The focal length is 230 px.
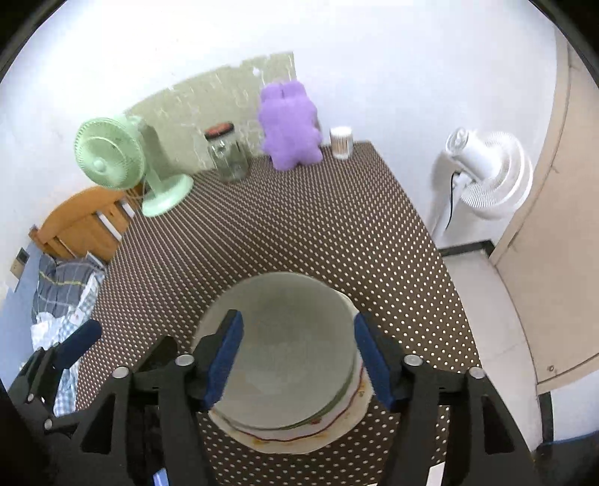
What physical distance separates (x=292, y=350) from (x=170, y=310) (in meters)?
0.276

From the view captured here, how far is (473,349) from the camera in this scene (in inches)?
8.61

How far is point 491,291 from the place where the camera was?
2.992 ft

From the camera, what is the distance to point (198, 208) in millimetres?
494

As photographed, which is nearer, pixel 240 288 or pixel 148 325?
pixel 240 288

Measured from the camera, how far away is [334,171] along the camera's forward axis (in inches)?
19.47

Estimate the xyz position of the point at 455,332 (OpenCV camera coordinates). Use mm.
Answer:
(207, 101, 240)

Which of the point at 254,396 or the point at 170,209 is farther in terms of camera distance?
the point at 170,209

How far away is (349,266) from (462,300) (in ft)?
3.232

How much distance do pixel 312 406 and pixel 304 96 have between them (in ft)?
1.874

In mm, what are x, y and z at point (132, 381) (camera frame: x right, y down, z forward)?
(-62, 47, 60)

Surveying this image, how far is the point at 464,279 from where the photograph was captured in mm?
993

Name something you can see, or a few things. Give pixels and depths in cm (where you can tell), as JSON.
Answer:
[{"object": "tan door", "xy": [553, 232]}, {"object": "brown polka-dot table", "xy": [300, 224], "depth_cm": 40.4}, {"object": "pale green bowl", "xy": [285, 337], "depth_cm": 16.1}, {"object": "white floor fan", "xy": [486, 176], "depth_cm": 44.3}]

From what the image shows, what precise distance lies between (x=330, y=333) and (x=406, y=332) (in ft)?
0.533

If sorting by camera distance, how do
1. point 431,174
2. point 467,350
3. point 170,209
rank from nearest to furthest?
point 467,350
point 170,209
point 431,174

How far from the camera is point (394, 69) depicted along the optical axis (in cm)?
40.9

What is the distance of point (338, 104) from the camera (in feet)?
1.642

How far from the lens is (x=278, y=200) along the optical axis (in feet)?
1.500
